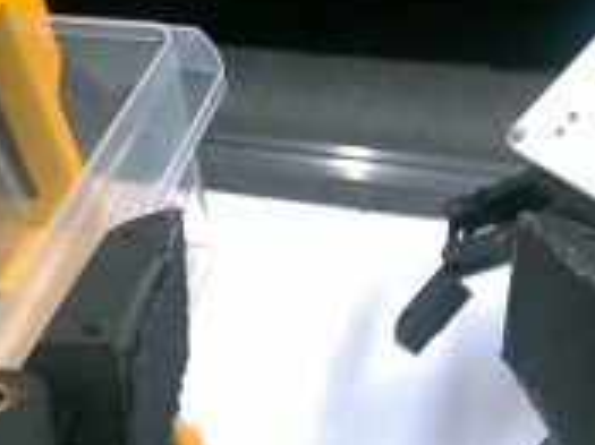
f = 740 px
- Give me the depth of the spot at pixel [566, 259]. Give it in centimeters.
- 8.9 cm.
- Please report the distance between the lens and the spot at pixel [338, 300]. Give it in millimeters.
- 479 mm.
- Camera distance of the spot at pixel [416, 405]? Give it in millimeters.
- 426 mm.
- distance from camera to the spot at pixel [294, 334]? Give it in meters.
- 0.464 m.
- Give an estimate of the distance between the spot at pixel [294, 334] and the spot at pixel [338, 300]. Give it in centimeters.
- 3.8 cm.
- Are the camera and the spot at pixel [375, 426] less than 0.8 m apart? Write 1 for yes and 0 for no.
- 1
